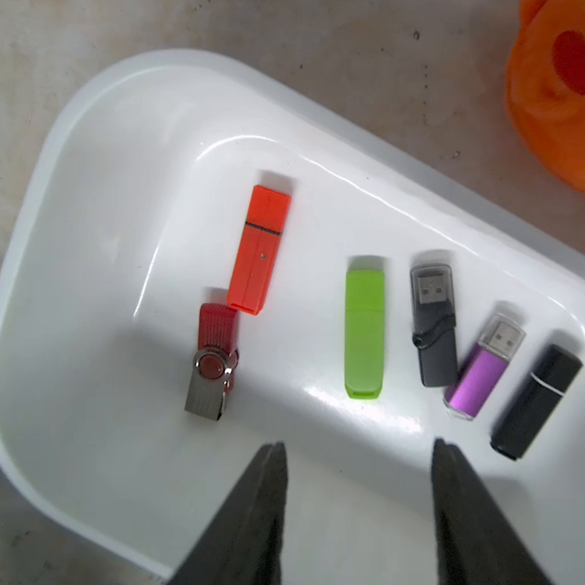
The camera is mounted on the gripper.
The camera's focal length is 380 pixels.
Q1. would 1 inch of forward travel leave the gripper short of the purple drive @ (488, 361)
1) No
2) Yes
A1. 2

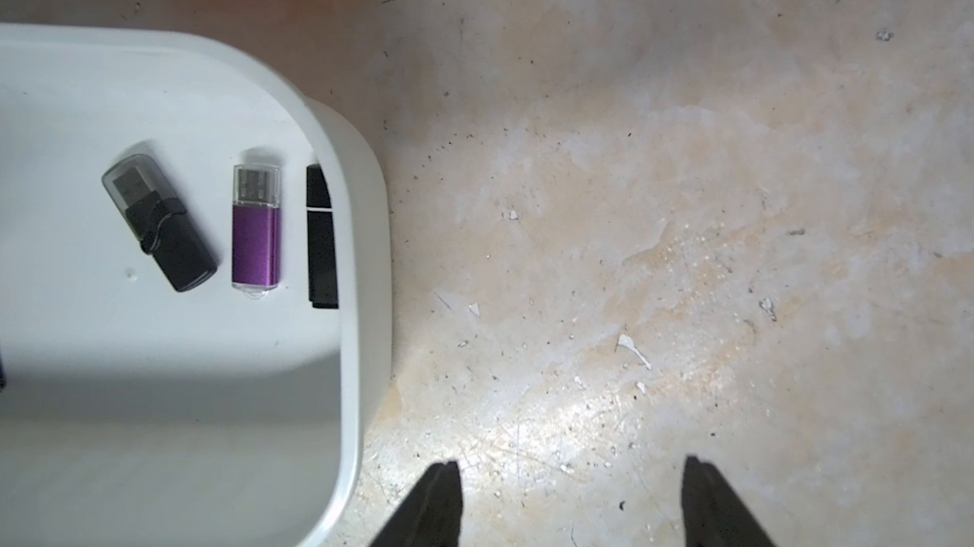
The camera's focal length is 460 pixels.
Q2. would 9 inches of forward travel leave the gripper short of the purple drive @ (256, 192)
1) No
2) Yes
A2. 1

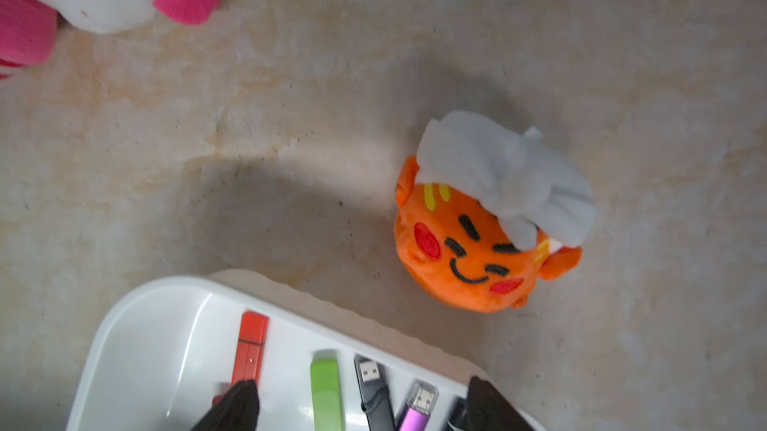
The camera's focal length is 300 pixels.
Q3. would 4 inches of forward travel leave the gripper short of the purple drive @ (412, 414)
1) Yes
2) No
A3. 2

